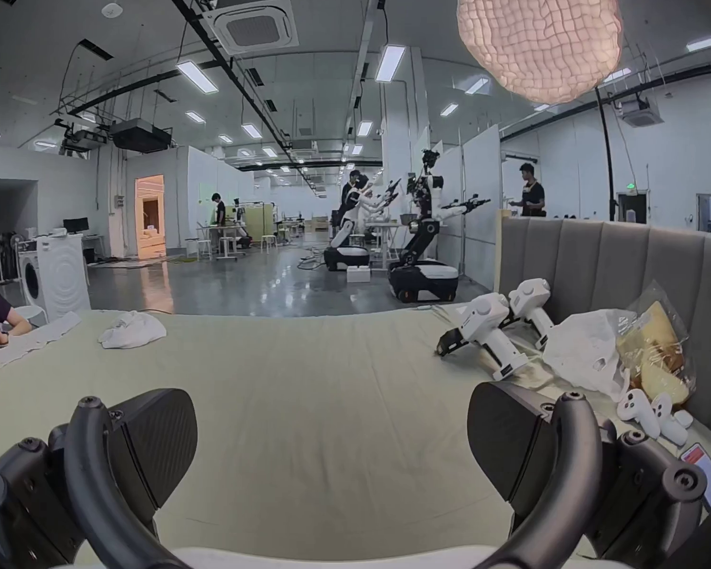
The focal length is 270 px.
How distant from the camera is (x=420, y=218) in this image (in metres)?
2.681

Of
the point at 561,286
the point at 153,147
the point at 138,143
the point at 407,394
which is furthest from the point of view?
the point at 153,147

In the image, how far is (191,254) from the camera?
5.836 metres

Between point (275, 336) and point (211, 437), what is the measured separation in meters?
0.452

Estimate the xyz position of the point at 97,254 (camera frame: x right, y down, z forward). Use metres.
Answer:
(-6.584, -0.593, 4.783)

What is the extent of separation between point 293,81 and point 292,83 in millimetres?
81

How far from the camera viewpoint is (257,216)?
21.276 ft

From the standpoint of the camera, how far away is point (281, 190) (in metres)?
6.749

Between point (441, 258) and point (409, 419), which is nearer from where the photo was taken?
point (409, 419)

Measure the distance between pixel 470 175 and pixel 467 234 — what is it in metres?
0.759

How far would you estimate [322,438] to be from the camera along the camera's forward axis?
0.414 m

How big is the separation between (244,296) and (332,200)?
15.147 ft

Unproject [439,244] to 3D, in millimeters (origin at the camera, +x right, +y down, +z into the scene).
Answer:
(1381, -623, 4247)

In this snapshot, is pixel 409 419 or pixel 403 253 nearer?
pixel 409 419

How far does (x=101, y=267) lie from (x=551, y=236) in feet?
25.203

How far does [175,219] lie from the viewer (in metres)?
5.796

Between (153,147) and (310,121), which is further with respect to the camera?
(310,121)

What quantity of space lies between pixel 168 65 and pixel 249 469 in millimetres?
6693

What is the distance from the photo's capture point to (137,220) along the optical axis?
5516mm

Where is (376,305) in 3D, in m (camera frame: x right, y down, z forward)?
(0.204, 0.207, 2.653)

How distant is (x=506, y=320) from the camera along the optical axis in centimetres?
79.4

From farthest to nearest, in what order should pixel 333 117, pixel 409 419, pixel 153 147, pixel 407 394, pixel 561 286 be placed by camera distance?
pixel 333 117 > pixel 153 147 > pixel 561 286 > pixel 407 394 > pixel 409 419

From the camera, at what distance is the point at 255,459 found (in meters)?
0.352
